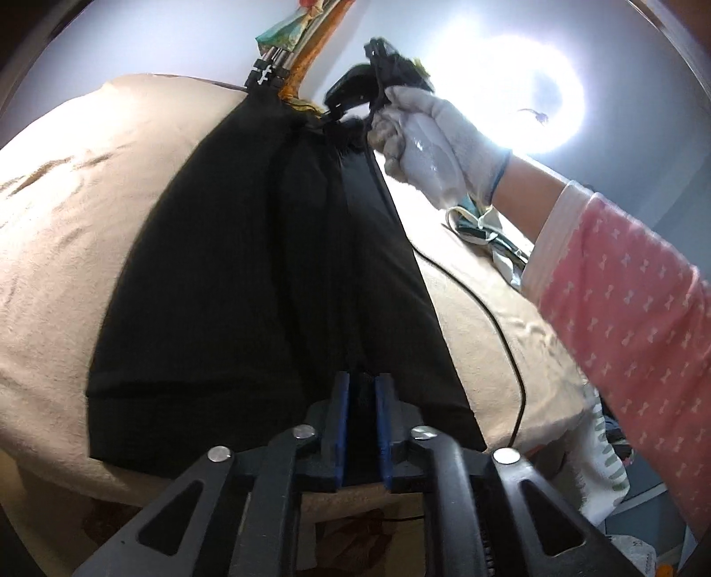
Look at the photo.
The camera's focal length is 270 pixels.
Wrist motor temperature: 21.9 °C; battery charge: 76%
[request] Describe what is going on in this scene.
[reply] A piece of black clothing is laid out on a beige, cloth-covered surface. A person in a pink patterned sleeve and a pale glove holds a dark device with a clear lower part and a cord near the top of the fabric. A bright ring-shaped light shines in the background, and the dark jaws of a gripper are in the foreground.
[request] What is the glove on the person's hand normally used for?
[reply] A glove is normally worn to cover and protect the hand.
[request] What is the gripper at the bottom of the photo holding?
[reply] Nothing.
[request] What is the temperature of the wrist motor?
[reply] The wrist motor temperature is 21.9 °C.
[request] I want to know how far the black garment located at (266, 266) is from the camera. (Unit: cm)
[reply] about 15.9 cm
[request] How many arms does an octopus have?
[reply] Eight arms.
